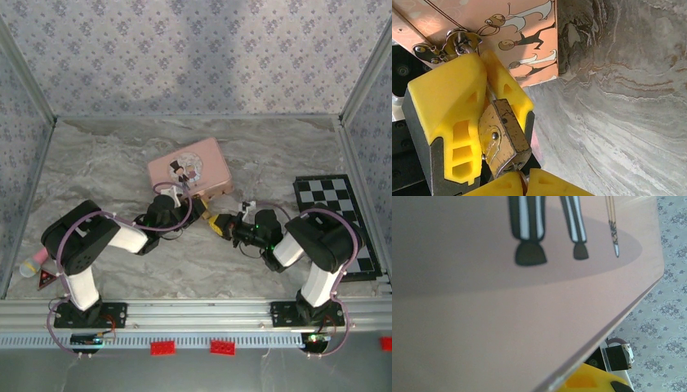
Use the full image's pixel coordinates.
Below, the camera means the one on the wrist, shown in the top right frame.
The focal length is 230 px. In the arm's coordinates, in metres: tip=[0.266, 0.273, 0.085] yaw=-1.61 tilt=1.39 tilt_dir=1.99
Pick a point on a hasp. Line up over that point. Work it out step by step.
Hasp: at (458, 45)
Spot straight below the gripper: (676, 149)
Offset right in the image ~ -0.067 m
Offset up in the image ~ 0.020 m
Image right, in the arm's axes = (cos(yaw), sin(yaw)) = (cos(-1.61), sin(-1.61)) = (-0.039, -0.999)
Image up, in the arm's axes = (-sin(yaw), cos(yaw)) = (0.999, -0.039)
Move = offset right * image right + offset up * image up = -0.067 * (-0.039, -0.999) + 0.020 * (0.999, -0.039) = (0.023, 0.066) m
Target = tip + move = (0.266, 0.273) + (0.023, 0.066) = (0.289, 0.339) m
Length of the move = sqrt(0.023**2 + 0.066**2) = 0.070 m
Lined up to begin with (within 0.02 m)? 0.070 >= 0.02, so no
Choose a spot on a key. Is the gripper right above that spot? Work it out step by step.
Key: at (522, 173)
Spot straight below the gripper: (676, 149)
Offset right in the image ~ -0.001 m
Offset up in the image ~ 0.007 m (measured in the arm's xy plane; from this camera angle, the point appears below the landing spot)
Image right, in the arm's axes = (cos(yaw), sin(yaw)) = (cos(-1.61), sin(-1.61)) = (-0.039, -0.999)
Image up, in the arm's axes = (-sin(yaw), cos(yaw)) = (0.999, -0.039)
Move = offset right * image right + offset up * image up = -0.001 * (-0.039, -0.999) + 0.007 * (0.999, -0.039) = (0.007, 0.001) m
Target = tip + move = (0.266, 0.273) + (0.007, 0.001) = (0.273, 0.274) m
Length of the move = sqrt(0.007**2 + 0.001**2) = 0.007 m
Lined up (within 0.02 m)? 0.007 < 0.02, so yes
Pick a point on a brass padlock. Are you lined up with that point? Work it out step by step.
Brass padlock: at (502, 137)
Spot straight below the gripper: (676, 149)
Offset right in the image ~ -0.014 m
Offset up in the image ~ 0.012 m
Image right, in the arm's axes = (cos(yaw), sin(yaw)) = (cos(-1.61), sin(-1.61)) = (-0.039, -0.999)
Image up, in the arm's axes = (-sin(yaw), cos(yaw)) = (0.999, -0.039)
Move = offset right * image right + offset up * image up = -0.014 * (-0.039, -0.999) + 0.012 * (0.999, -0.039) = (0.013, 0.014) m
Target = tip + move = (0.266, 0.273) + (0.013, 0.014) = (0.279, 0.287) m
Length of the move = sqrt(0.013**2 + 0.014**2) = 0.019 m
Lined up (within 0.02 m)? 0.019 < 0.02, so yes
